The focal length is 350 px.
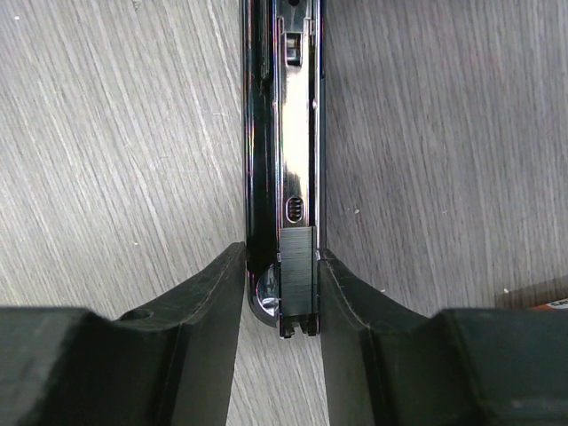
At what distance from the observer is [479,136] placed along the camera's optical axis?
148 mm

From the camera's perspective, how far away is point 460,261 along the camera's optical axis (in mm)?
160

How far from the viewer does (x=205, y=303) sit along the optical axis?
0.09m

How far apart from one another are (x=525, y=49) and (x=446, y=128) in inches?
1.67

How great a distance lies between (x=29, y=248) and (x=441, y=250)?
19.6 centimetres

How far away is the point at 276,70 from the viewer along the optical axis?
0.13 m

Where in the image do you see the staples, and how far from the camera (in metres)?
[297, 266], 0.144 metres

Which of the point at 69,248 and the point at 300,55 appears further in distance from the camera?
the point at 69,248

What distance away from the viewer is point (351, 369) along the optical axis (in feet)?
0.23

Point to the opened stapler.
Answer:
[297,133]

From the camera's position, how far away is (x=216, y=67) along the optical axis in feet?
0.48

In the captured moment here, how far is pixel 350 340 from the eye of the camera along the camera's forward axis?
6.9 cm

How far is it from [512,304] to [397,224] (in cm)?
7.0

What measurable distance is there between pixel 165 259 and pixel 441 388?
14.8cm

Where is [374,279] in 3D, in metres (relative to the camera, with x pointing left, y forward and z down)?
(-0.042, 0.164, 0.031)

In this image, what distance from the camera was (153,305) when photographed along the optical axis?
84mm

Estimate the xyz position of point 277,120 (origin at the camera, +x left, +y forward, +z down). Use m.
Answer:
(0.003, 0.135, -0.036)

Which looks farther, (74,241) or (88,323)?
(74,241)

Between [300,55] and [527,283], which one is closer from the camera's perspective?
[300,55]
